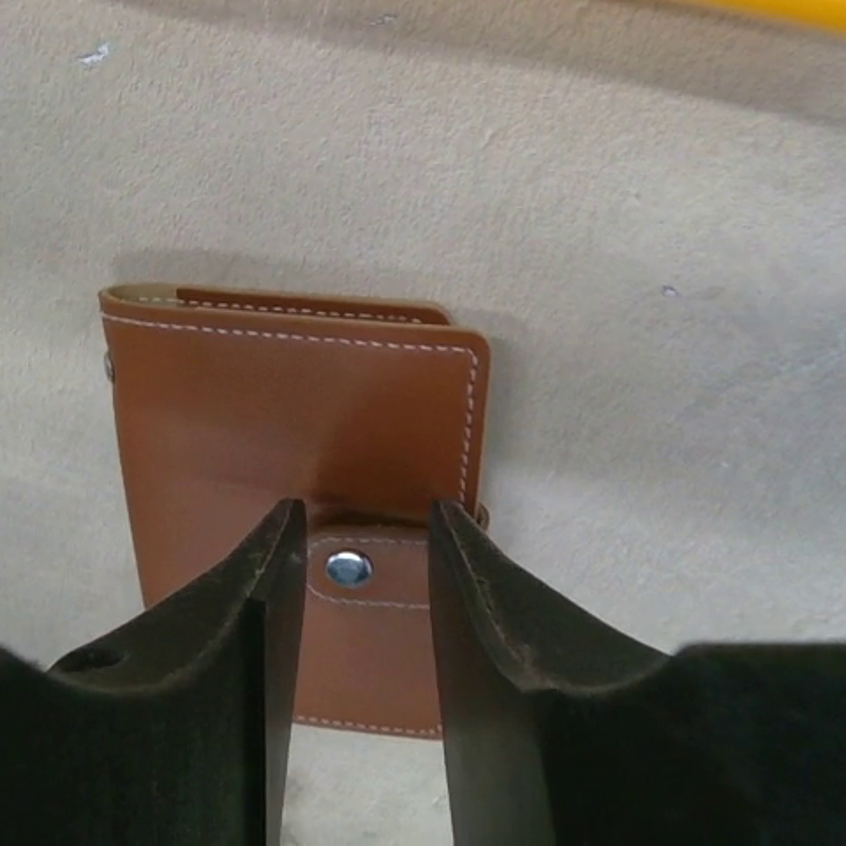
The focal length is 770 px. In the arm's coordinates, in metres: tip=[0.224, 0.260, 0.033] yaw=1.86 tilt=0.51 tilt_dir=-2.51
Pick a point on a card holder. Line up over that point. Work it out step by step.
Card holder: pixel (305, 397)
Going straight down, the gripper lands at: (372, 497)
Error right in the image ~ -0.012 m
Error up in the image ~ 0.021 m
Image right, in the arm's axes = (cos(yaw), sin(yaw)) = (cos(1.86), sin(1.86)) = (-0.285, 0.958)
Image up, in the arm's axes = (-sin(yaw), cos(yaw)) = (-0.958, -0.285)
Move = error right * image right + error up * image up = -0.012 * (-0.285, 0.958) + 0.021 * (-0.958, -0.285) = (-0.017, -0.017) m
New position = tip + move = (0.224, 0.260) + (-0.017, -0.017) = (0.207, 0.243) m
Distance to move = sqrt((-0.017)**2 + (-0.017)**2) = 0.024 m
Lined up before the move (within 0.02 m)? 0.024 >= 0.02, so no
